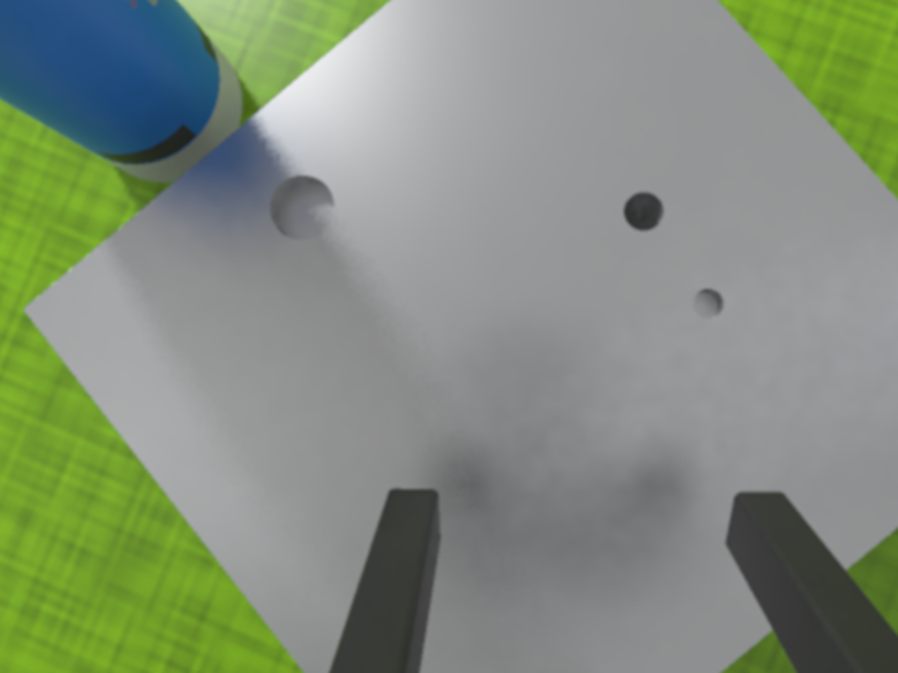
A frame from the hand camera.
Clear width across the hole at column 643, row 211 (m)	0.011
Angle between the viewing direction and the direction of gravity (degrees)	10
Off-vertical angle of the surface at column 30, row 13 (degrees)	0
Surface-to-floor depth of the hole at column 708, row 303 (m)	0.005
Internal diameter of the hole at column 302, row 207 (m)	0.019
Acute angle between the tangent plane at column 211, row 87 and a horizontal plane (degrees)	89
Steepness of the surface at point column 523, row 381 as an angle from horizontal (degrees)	0
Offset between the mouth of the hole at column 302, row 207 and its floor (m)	0.006
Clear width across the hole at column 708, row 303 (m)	0.009
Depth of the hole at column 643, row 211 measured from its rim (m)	0.021
